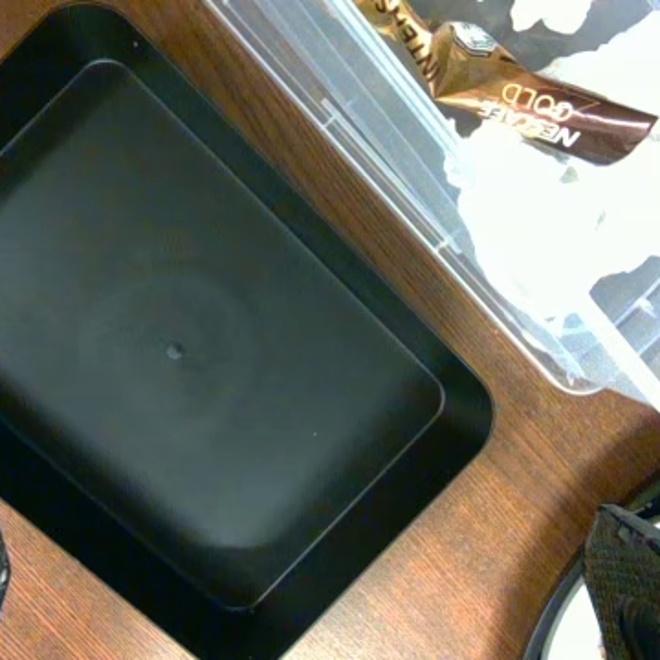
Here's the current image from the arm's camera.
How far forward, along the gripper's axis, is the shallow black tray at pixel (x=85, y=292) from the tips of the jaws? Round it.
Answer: 20 cm in the pointing direction.
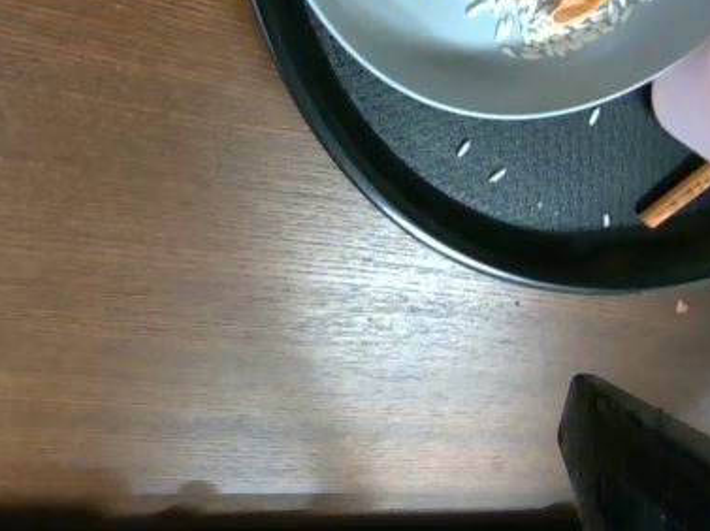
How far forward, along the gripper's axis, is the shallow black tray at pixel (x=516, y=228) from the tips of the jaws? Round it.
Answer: 14 cm in the pointing direction.
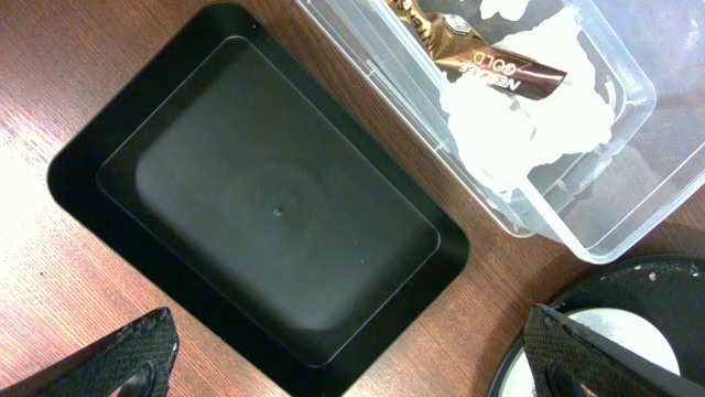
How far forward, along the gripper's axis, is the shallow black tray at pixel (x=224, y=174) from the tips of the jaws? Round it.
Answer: 20 cm in the pointing direction.
